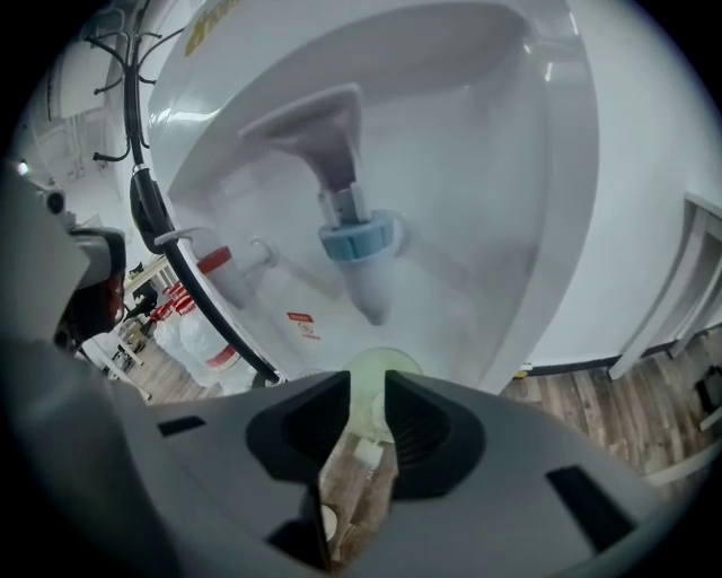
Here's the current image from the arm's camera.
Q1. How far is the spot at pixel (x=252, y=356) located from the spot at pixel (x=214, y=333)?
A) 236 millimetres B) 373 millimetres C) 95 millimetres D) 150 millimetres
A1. A) 236 millimetres

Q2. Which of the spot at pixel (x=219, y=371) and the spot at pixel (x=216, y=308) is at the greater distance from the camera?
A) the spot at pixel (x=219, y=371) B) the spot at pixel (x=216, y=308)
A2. A) the spot at pixel (x=219, y=371)

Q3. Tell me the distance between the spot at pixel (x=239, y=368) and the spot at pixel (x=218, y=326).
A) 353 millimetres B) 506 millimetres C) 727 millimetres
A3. A) 353 millimetres

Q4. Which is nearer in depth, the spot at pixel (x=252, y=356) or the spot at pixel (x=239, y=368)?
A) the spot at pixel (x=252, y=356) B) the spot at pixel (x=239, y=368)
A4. A) the spot at pixel (x=252, y=356)

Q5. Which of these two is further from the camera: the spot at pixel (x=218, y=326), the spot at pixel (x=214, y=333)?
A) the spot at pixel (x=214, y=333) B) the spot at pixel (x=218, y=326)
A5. A) the spot at pixel (x=214, y=333)

